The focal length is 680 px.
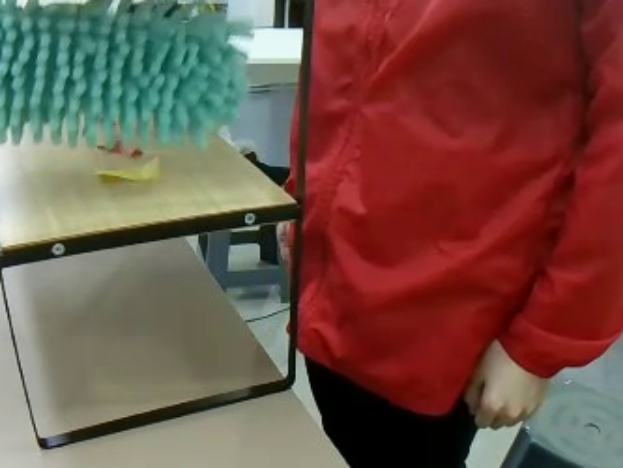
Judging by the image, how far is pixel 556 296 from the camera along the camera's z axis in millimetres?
511

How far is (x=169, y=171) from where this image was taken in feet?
1.745

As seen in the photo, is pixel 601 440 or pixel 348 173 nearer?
pixel 348 173

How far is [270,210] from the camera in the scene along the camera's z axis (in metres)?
0.463

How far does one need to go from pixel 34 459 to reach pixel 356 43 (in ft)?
1.415

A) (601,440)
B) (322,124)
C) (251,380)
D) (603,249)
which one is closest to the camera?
(603,249)

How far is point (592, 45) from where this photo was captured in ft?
1.536

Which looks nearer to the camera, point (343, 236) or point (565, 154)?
point (565, 154)

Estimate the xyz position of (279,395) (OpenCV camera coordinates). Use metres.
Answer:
(-0.026, 0.129, 0.534)

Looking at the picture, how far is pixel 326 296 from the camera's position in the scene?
0.652m

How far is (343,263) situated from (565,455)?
2.451ft

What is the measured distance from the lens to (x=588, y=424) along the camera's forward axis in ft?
3.912

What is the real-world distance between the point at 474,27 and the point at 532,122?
0.285 feet

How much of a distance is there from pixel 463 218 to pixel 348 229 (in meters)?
0.107

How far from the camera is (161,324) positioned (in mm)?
634

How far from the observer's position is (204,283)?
0.708 metres

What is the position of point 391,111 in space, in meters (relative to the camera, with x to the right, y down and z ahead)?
(0.065, -0.101, 0.547)
